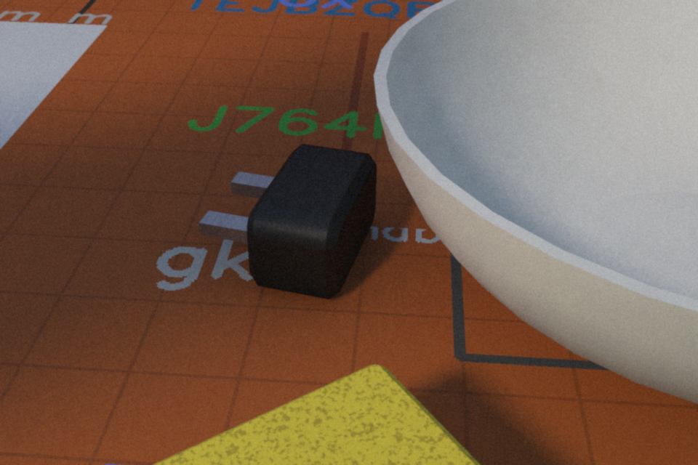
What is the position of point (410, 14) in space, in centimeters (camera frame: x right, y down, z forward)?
(2.9, -10.5, 39.7)

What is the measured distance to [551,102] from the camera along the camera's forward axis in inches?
10.65

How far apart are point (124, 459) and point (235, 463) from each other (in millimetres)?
49

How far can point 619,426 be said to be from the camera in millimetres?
186

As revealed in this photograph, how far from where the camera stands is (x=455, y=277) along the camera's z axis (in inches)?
9.05

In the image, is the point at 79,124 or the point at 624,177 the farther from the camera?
the point at 79,124

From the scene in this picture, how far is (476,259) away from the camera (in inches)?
6.52

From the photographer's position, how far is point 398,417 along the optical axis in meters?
0.147

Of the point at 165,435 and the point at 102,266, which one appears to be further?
the point at 102,266

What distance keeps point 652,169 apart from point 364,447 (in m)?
0.168

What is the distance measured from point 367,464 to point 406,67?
0.396 ft

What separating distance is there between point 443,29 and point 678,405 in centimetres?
12.3

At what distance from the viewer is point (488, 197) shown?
0.239 m

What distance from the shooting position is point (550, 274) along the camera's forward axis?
14.6 cm

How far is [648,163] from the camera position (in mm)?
270

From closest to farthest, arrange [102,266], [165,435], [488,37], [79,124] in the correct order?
[165,435], [102,266], [488,37], [79,124]

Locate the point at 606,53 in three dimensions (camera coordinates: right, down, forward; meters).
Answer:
(0.086, -0.060, 0.277)

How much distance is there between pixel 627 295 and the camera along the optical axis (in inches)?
5.37

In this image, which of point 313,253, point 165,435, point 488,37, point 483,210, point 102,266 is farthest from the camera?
point 488,37

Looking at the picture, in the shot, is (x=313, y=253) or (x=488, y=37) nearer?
(x=313, y=253)

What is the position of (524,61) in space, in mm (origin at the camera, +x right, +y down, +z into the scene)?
(57, -55, 268)

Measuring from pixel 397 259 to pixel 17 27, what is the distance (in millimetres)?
241

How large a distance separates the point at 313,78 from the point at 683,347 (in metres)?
0.226
